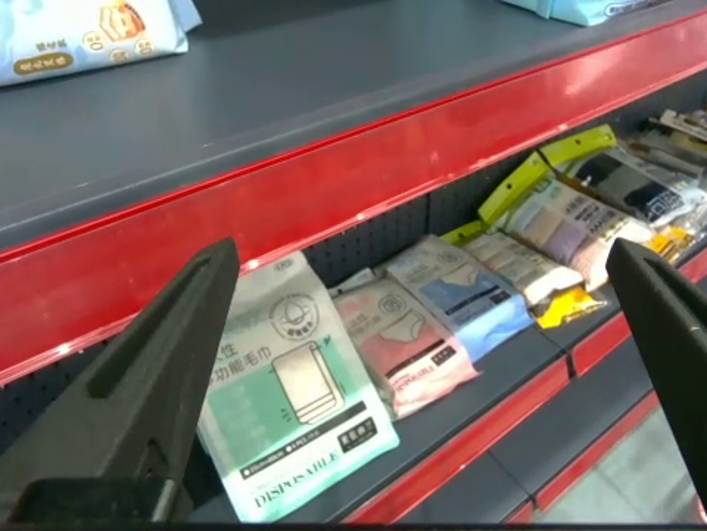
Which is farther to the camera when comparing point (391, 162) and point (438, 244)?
point (438, 244)

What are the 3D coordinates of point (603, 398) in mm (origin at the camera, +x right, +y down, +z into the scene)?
(532, 285, 987)

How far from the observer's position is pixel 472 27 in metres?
0.300

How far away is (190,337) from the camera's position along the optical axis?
101 mm

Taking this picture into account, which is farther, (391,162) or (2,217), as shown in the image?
(391,162)

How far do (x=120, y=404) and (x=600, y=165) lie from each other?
82.7cm

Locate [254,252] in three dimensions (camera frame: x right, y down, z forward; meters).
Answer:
(-0.041, -0.005, 0.207)

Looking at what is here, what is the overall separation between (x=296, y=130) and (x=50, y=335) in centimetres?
12.0

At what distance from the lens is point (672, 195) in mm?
684

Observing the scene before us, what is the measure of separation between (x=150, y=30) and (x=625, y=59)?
28.4cm

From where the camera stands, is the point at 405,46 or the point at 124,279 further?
the point at 405,46

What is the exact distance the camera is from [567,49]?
0.273m

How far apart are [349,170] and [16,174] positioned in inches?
5.07

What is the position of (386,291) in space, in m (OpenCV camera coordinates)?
(0.047, 0.036, 0.673)

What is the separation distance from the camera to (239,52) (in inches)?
11.32

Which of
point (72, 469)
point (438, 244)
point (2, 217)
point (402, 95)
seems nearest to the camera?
point (72, 469)

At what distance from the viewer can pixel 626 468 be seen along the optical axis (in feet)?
3.270

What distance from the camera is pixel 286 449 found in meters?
0.494

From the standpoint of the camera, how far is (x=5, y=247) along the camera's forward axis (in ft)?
0.546

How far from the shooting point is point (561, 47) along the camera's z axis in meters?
0.271

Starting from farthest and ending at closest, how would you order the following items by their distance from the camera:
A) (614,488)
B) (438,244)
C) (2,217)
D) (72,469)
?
(614,488)
(438,244)
(2,217)
(72,469)

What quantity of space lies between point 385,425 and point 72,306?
0.409 m
